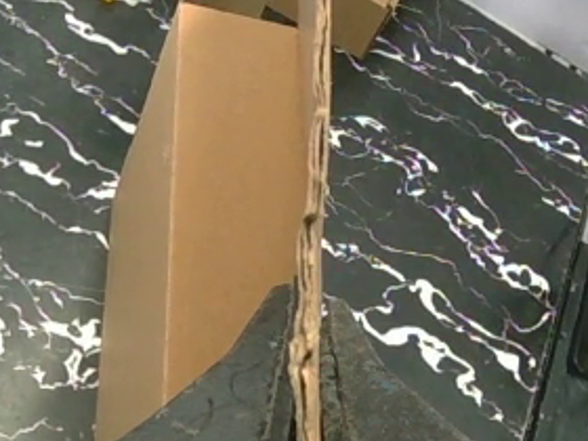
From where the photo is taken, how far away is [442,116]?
2.271ft

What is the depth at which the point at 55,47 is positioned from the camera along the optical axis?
1.927 ft

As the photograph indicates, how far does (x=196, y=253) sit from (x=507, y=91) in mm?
523

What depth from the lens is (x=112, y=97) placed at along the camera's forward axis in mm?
581

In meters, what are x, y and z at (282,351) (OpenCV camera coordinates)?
(-0.001, 0.018, 0.113)

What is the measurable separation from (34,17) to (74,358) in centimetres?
26.4

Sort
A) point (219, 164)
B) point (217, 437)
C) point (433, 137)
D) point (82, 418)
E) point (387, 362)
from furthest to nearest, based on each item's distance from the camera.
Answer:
1. point (433, 137)
2. point (387, 362)
3. point (82, 418)
4. point (219, 164)
5. point (217, 437)

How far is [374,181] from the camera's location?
0.62 metres

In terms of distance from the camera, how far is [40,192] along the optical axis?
20.52 inches

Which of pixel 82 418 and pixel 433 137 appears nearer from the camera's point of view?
pixel 82 418

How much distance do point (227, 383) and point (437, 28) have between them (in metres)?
0.70

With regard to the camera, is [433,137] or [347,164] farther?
[433,137]

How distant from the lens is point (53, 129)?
0.55 meters

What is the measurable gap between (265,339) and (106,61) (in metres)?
0.51

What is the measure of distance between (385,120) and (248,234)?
1.292 ft

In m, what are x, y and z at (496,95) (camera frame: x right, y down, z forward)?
(0.182, -0.112, 0.732)

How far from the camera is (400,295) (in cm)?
57.6

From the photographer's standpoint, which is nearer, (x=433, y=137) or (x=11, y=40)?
(x=11, y=40)

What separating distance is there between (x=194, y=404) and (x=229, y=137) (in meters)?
0.22

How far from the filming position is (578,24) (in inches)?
32.28

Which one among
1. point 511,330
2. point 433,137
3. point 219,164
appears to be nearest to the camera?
point 219,164

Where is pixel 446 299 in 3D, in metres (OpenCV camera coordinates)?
(0.109, 0.056, 0.588)

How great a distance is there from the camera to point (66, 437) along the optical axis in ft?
1.47
